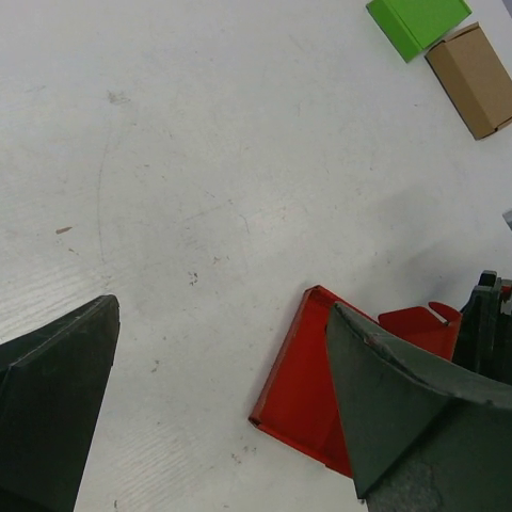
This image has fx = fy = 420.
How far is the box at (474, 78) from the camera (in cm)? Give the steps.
Actual size ≈ 13.0 cm
Endpoints: (450, 37), (503, 127)
Size in pixels = √((503 - 450)² + (127 - 37)²) = 104 px
Distance from the camera = focal length × actual size / size in pixels = 420 × 13.0 / 104 = 52.5 cm
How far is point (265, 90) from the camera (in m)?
0.428
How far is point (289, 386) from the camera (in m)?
0.368
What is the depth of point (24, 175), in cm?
32.6
